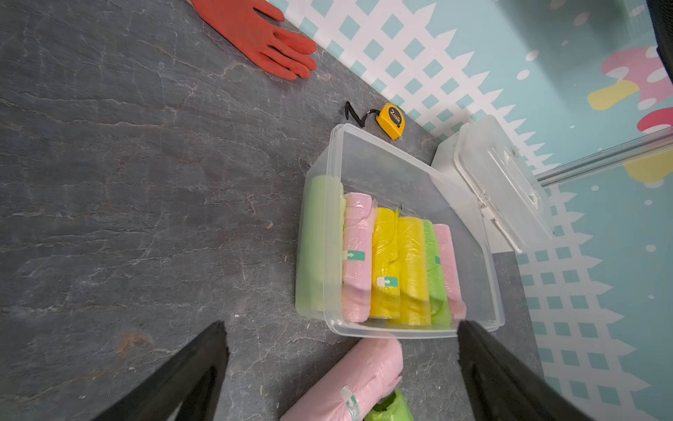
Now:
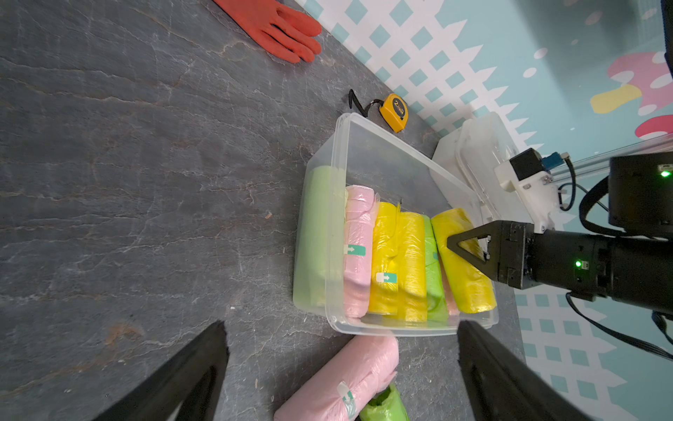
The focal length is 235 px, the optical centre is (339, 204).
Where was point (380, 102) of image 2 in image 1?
[376, 112]
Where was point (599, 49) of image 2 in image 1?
[591, 48]
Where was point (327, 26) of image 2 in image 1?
[322, 43]
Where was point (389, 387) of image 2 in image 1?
[394, 392]
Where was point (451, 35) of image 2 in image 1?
[443, 44]
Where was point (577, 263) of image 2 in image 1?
moved
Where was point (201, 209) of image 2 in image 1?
[205, 221]
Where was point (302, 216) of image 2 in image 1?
[302, 225]
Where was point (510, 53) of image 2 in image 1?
[502, 57]
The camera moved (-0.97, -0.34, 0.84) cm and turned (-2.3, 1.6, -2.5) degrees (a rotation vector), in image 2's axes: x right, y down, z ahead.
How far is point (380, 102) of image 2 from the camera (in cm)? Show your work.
Match in image 1: (376, 112)
Lens distortion: small
Corrected for the turn = (376, 112) rotated by (2.3, -1.6, 2.5) degrees = (374, 103)
Parallax in x = 374 - 380 = -6 px, too small to triangulate
Estimated depth ≈ 43.6 cm
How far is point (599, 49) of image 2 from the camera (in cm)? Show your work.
Match in image 1: (591, 48)
Lens distortion: small, but non-square pixels can throw off triangulation
Estimated depth ≈ 42.8 cm
